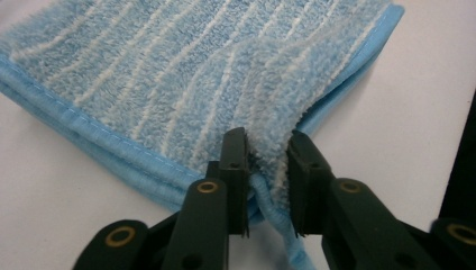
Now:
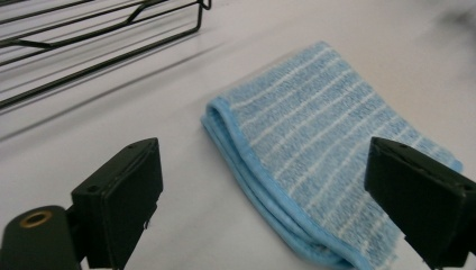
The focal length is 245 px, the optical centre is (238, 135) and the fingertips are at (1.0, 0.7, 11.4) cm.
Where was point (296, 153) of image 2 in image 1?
[152, 90]
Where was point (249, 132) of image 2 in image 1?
[69, 85]
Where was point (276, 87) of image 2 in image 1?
[102, 3]
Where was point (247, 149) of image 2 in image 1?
[71, 111]
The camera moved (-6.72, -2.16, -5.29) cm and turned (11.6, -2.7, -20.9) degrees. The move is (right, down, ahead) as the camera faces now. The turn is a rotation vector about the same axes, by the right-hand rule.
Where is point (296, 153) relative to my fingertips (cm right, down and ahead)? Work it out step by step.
Same point in image 1: (152, 90)
Lens distortion: small
With the camera's turn undone = (152, 90) rotated by (-11.6, 2.7, 20.9) degrees = (179, 115)
Disparity in x = 179 - 296 = -117 px
Pixels from centre = 179 - 238 = -59 px
Depth = (focal length * move right - pixels from centre * move ahead) / disparity = (245 * (-6.72) - (-59) * (-5.29)) / (-117) = (-1646.4 - 312.11) / (-117) = -1958.51 / (-117) = 16.7 cm
Right of the camera = (x - centre x) * depth / focal length = (296 - 238) * 16.7 / 245 = 4.0 cm
Down from the camera = (y - centre y) * depth / focal length = (153 - 135) * 16.7 / 245 = 1.2 cm
Offset = (right, down, depth) - fingertips = (4.0, 1.2, 16.7) - (1.0, 0.7, 11.4) = (3.0, 0.5, 5.3) cm
Between the fingers? no
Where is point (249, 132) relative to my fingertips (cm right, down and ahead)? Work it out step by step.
Same point in image 1: (69, 85)
Lens distortion: small
With the camera's turn undone = (69, 85) rotated by (-11.6, 2.7, 20.9) degrees = (110, 84)
Disparity in x = 110 - 249 = -139 px
Pixels from centre = 110 - 238 = -128 px
Depth = (focal length * move right - pixels from centre * move ahead) / disparity = (245 * (-6.72) - (-128) * (-5.29)) / (-139) = (-1646.4 - 677.12) / (-139) = -2323.52 / (-139) = 16.7 cm
Right of the camera = (x - centre x) * depth / focal length = (249 - 238) * 16.7 / 245 = 0.7 cm
Down from the camera = (y - centre y) * depth / focal length = (132 - 135) * 16.7 / 245 = -0.2 cm
Offset = (right, down, depth) - fingertips = (0.7, -0.2, 16.7) - (1.0, 0.7, 11.4) = (-0.3, -0.9, 5.3) cm
Between the fingers? no
